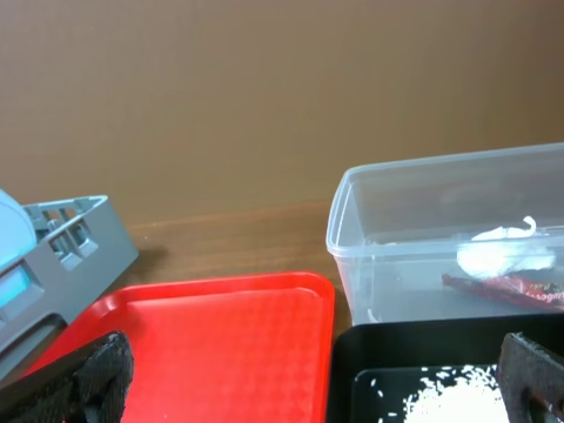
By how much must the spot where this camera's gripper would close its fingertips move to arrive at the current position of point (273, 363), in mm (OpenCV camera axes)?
(-15, 100, 244)

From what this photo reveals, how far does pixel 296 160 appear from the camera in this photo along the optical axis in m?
0.61

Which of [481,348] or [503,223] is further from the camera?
[503,223]

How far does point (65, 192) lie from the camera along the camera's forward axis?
72.6 cm

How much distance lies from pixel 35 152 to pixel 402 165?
63.0 cm

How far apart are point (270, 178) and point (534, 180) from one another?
382mm

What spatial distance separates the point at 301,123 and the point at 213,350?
1.161ft

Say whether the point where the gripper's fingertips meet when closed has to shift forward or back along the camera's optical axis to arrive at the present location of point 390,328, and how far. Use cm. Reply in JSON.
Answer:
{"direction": "forward", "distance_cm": 20.0}

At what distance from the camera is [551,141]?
1.705ft

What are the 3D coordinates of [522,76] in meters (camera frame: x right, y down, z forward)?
(0.329, -0.185, 0.492)

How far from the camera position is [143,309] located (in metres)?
0.46

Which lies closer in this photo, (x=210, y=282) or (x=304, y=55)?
(x=210, y=282)

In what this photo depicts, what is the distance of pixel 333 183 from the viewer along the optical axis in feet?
2.02

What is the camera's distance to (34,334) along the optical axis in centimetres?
43.3

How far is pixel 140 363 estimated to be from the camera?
0.38 m

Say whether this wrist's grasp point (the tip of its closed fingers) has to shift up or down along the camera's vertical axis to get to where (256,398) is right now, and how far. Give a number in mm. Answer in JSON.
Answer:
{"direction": "down", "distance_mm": 117}

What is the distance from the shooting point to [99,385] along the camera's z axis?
85 mm

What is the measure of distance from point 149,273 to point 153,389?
22.1 centimetres

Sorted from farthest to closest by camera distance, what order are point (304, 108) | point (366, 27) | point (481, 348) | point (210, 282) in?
1. point (304, 108)
2. point (366, 27)
3. point (210, 282)
4. point (481, 348)

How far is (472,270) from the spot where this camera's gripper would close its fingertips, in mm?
216

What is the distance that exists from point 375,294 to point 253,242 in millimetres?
275

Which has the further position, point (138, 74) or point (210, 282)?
point (138, 74)

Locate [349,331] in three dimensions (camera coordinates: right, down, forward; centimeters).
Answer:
(5.3, 9.4, 29.5)

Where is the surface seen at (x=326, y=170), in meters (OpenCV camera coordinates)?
(0.072, -0.065, 0.609)

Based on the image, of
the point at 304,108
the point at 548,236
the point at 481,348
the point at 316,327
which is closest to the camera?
the point at 548,236

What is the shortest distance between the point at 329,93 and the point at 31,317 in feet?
1.50

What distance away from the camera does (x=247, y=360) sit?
0.35m
